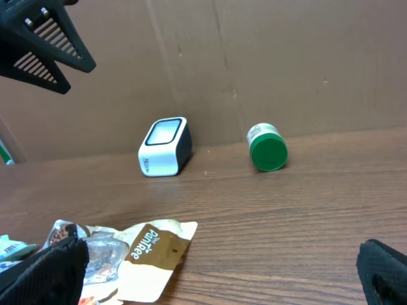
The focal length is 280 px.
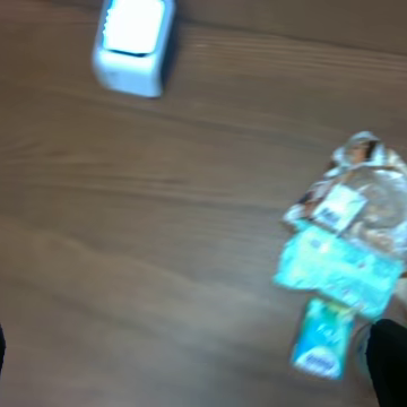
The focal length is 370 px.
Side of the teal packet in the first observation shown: left.
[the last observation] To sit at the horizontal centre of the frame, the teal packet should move left.
